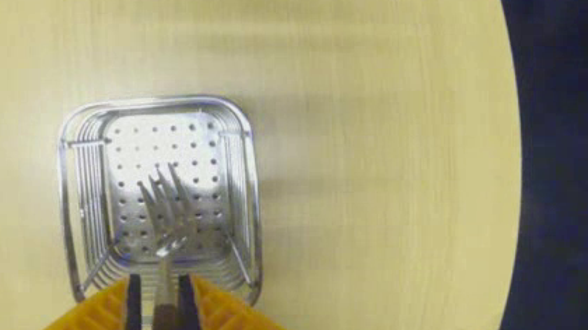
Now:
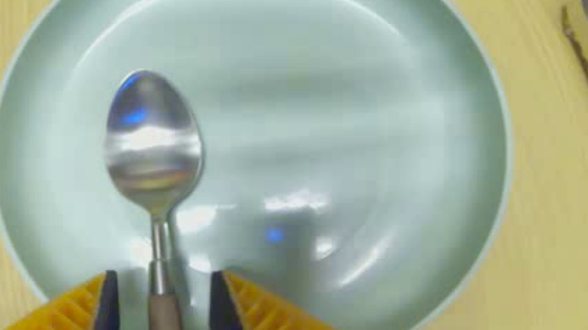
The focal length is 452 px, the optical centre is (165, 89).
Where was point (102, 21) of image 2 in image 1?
out of view
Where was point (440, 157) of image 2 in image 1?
out of view
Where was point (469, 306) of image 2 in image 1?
out of view
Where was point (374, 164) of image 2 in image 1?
out of view
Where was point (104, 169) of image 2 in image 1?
out of view
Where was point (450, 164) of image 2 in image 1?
out of view
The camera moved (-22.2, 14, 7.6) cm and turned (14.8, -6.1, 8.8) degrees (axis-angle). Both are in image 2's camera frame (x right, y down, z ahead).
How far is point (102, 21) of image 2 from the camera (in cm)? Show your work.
Match in image 1: out of view, so can't triangulate
Estimated depth ≈ 19.7 cm
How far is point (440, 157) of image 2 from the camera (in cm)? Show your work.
Match in image 1: out of view, so can't triangulate
Estimated depth ≈ 15.6 cm
